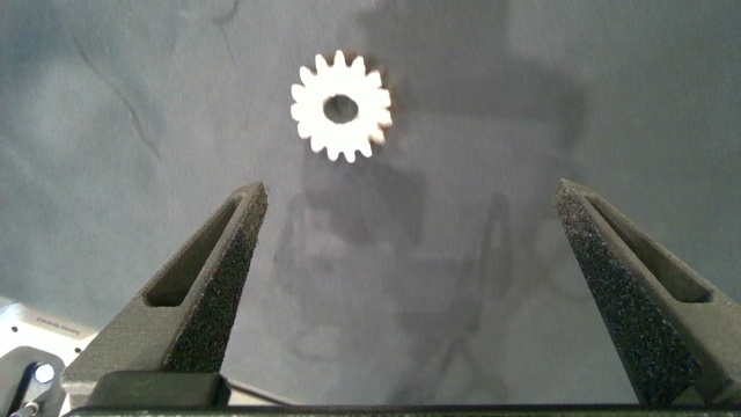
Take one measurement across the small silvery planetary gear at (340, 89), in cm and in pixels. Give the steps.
Actual size ≈ 4.1 cm
Opposite edges: (340, 51), (340, 152)
Size in pixels = 152 - 51 = 101 px
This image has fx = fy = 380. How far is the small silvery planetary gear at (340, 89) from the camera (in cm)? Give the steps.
Distance from the camera = focal length * actual size / size in pixels = 380 * 4.1 / 101 = 15.4 cm
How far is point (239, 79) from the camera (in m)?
0.178
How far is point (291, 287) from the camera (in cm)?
23.0
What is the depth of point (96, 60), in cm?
18.3
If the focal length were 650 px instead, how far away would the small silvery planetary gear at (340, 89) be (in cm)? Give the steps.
Distance from the camera = focal length * actual size / size in pixels = 650 * 4.1 / 101 = 26.4 cm
